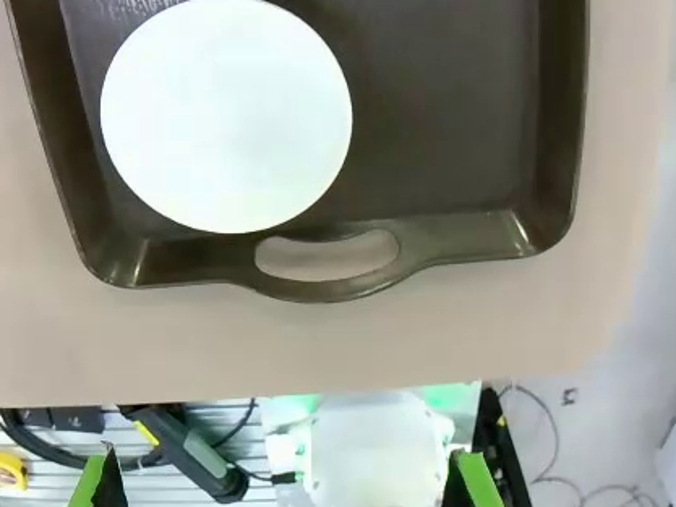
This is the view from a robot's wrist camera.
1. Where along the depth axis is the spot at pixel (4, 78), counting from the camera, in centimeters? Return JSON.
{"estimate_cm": 28.8}
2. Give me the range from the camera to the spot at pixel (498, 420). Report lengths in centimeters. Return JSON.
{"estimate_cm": 153.0}
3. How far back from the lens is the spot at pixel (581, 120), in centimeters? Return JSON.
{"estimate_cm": 29.5}
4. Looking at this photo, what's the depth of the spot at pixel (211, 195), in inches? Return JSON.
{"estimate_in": 10.7}
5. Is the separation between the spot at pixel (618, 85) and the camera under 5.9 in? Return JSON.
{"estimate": false}
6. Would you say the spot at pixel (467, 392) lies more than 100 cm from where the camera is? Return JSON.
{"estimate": false}
